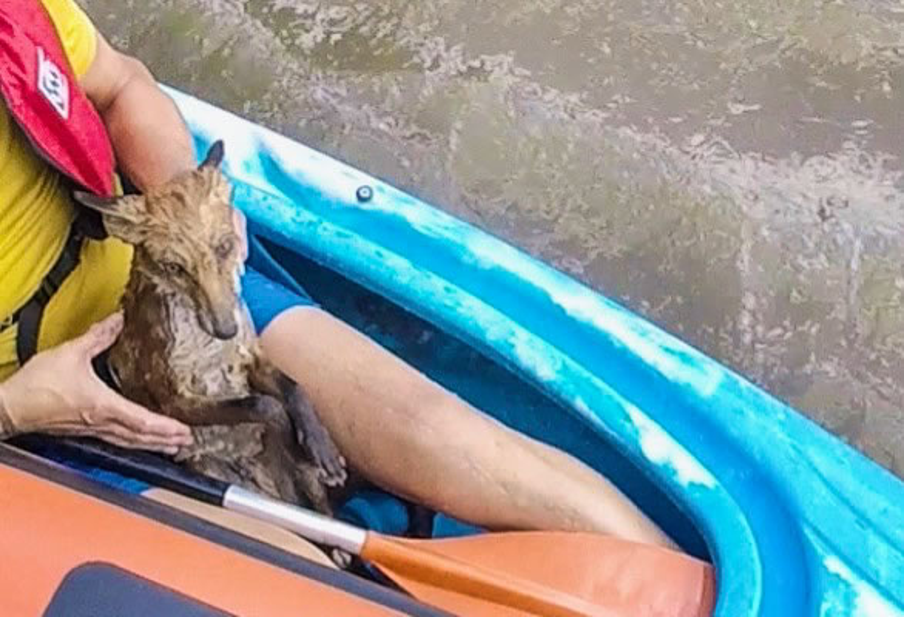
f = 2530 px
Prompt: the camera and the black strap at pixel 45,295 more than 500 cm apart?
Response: nope

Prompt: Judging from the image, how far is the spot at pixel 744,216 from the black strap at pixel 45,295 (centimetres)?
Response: Just about 128.2 cm.

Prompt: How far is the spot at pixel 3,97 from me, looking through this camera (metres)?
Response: Roughly 2.562 m.

